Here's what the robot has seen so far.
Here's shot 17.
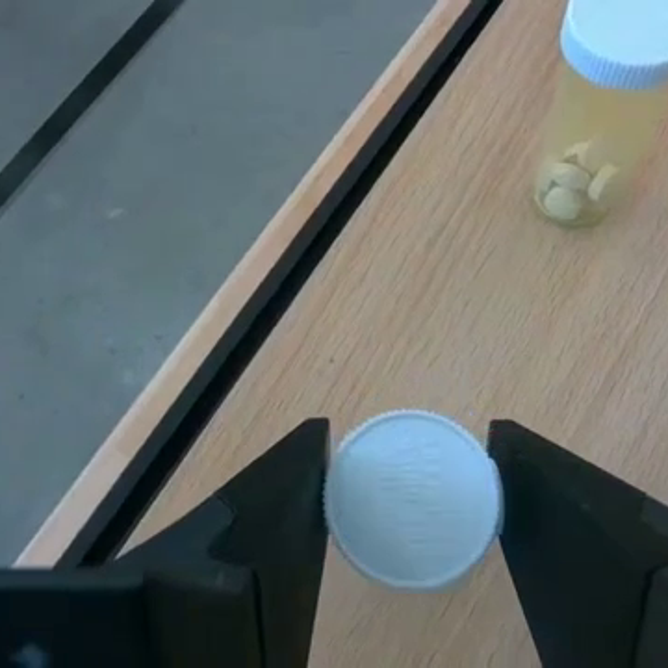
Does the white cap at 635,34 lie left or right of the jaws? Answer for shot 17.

Pretty sure it's right.

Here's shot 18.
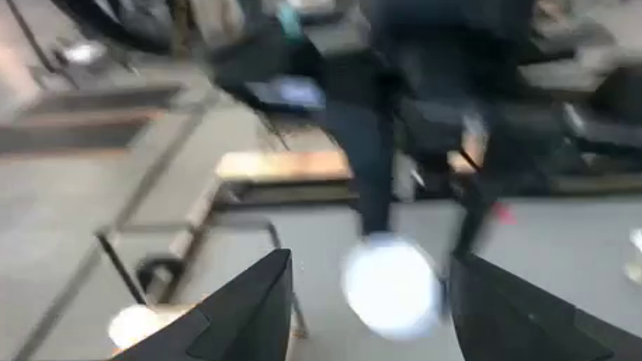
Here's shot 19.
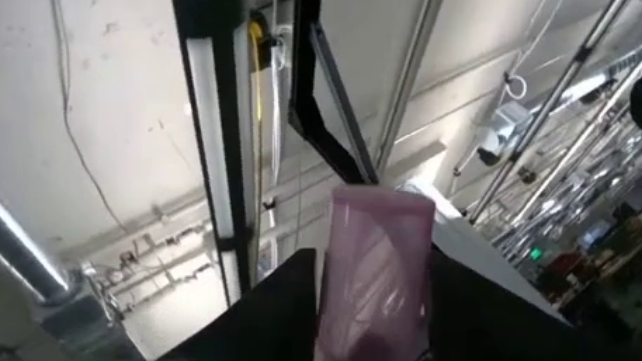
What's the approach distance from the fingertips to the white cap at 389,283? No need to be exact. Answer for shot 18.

About 0.02 m along the axis.

